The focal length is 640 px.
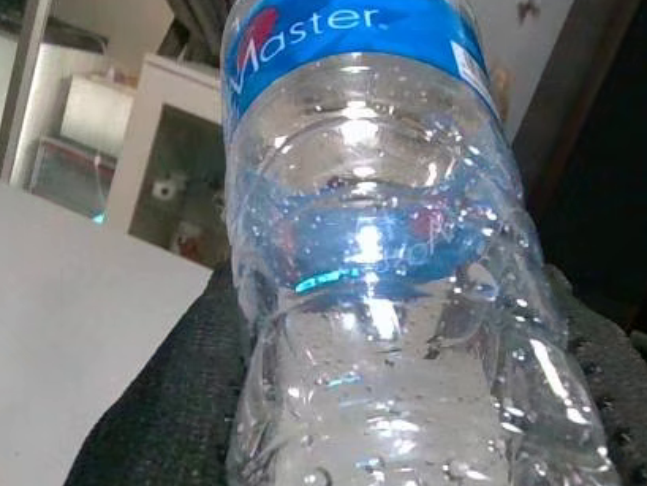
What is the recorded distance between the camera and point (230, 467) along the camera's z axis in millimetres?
61

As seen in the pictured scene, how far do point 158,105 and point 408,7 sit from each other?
1.126 meters

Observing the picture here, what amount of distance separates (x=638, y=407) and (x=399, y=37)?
6.1cm

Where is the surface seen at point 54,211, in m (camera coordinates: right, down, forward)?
(-0.339, -0.040, 0.808)

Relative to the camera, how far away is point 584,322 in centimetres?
7.8

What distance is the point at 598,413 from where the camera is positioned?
0.066m

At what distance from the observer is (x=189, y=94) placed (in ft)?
3.761

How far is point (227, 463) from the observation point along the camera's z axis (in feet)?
0.201

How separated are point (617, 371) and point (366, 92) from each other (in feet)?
0.162

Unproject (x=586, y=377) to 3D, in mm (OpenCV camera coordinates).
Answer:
(29, 15, 70)

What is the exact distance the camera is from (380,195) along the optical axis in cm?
8.3

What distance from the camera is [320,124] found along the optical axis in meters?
0.091

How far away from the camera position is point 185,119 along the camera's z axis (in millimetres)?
1176

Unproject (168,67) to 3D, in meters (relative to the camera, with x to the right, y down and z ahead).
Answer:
(-0.278, -0.315, 1.145)

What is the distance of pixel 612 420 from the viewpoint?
0.065m

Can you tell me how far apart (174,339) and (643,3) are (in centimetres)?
108.3
